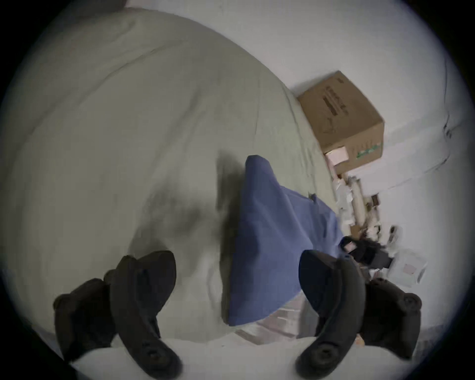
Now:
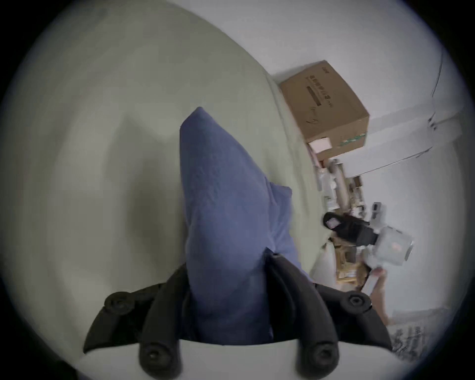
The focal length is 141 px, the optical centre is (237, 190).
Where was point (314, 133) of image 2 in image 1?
[331, 143]
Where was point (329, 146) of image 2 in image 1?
[346, 157]
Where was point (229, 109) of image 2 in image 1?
[241, 97]
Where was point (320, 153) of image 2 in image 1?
[338, 165]
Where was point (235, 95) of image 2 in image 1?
[248, 90]
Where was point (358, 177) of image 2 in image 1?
[376, 195]
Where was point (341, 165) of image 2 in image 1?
[358, 180]
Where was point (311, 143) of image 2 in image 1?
[328, 154]
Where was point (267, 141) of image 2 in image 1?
[278, 132]
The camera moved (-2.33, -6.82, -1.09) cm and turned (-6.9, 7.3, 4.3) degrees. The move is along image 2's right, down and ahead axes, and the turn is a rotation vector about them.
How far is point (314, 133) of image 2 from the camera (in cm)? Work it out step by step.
In image 1: (331, 143)
Lens distortion: too large to triangulate
Depth by eye ≈ 77.1 cm
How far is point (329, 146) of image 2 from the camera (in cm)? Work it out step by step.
In image 1: (346, 157)
Lens distortion: too large to triangulate
Depth by eye ≈ 89.4 cm
